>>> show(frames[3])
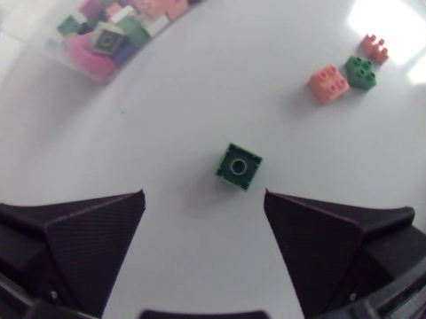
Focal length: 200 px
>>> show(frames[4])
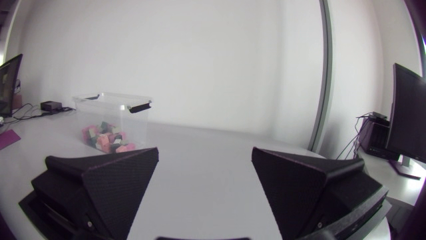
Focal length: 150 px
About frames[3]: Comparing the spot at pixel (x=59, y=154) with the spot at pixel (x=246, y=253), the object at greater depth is the spot at pixel (x=59, y=154).
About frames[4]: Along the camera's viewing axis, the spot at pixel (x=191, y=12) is 69 centimetres out.
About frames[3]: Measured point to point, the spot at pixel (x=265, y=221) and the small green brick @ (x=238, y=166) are 6 centimetres apart.
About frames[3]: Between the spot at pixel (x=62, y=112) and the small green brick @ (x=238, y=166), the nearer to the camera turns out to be the small green brick @ (x=238, y=166).
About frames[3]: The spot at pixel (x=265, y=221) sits 18 centimetres from the camera.
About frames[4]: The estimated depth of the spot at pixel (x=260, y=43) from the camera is 72 centimetres.
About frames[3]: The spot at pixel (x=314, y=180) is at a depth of 18 centimetres.
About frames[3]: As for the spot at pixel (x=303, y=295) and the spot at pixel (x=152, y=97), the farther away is the spot at pixel (x=152, y=97).
